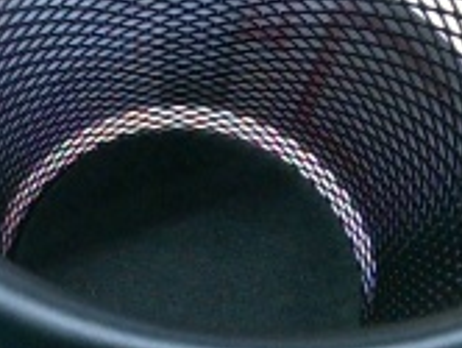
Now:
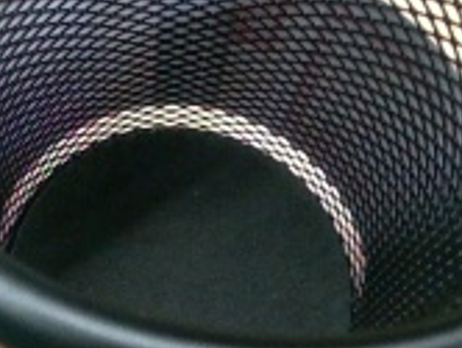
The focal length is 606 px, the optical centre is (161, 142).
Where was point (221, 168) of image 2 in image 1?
moved
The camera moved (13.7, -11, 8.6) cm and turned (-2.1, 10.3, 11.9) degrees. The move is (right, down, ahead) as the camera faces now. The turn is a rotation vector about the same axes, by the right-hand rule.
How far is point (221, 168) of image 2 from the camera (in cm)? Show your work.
Match in image 1: it moved, so can't triangulate
Estimated depth ≈ 15.0 cm
